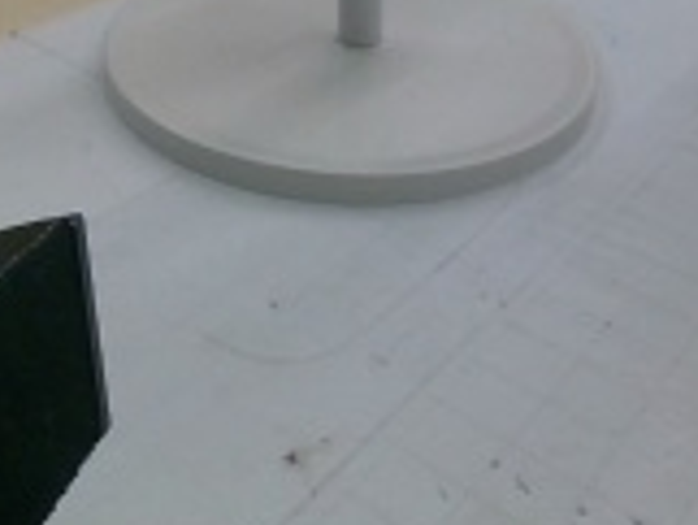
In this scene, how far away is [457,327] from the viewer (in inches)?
11.23

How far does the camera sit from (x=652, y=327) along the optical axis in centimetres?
28.7

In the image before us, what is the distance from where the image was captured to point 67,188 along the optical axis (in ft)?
1.09

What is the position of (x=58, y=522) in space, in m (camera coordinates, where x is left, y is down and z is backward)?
(0.067, 0.060, -0.231)

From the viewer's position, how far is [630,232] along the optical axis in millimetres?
324

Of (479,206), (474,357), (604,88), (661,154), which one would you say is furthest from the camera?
(604,88)

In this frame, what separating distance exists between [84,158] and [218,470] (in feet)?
0.49

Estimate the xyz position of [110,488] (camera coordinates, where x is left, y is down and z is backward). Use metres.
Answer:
(0.057, 0.054, -0.239)

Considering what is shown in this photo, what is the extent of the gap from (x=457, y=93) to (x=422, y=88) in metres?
0.01

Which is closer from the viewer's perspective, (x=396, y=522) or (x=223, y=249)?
(x=396, y=522)

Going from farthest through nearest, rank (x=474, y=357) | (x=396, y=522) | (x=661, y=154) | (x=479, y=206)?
(x=661, y=154)
(x=479, y=206)
(x=474, y=357)
(x=396, y=522)

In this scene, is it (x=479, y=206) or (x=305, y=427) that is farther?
(x=479, y=206)

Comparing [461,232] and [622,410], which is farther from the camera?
[461,232]

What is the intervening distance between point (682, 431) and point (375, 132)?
6.12 inches

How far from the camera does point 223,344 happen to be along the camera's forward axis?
278 mm

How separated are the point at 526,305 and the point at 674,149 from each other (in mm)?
121

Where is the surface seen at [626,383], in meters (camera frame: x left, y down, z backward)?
(-0.081, 0.035, -0.269)

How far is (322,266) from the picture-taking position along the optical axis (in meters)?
0.31

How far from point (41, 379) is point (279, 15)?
35.7cm

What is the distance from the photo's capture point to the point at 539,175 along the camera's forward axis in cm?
34.9

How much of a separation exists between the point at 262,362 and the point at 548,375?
0.08m

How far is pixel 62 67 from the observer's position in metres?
0.40

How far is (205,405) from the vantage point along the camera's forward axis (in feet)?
0.85
